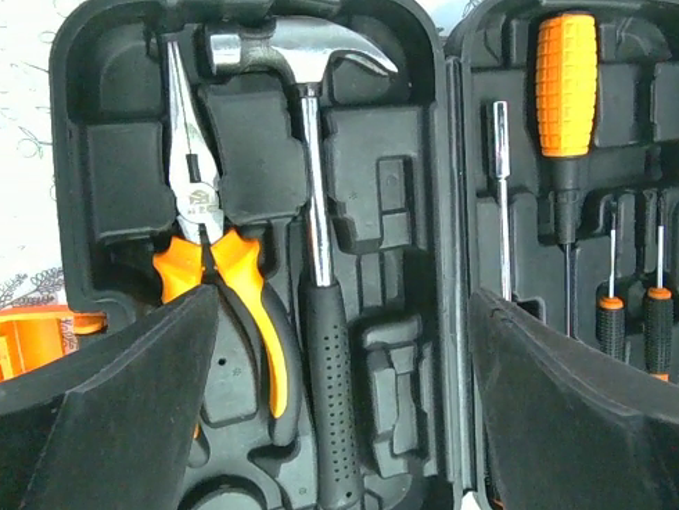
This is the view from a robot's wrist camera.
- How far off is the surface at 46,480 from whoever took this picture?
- About 6.9 centimeters.
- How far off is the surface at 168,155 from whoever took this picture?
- About 19.4 centimeters.
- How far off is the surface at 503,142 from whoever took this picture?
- About 23.3 centimeters.
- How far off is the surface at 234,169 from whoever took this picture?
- About 19.8 centimeters.
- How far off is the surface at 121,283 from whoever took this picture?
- About 19.2 centimeters.
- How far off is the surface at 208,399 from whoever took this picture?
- About 21.8 centimeters.
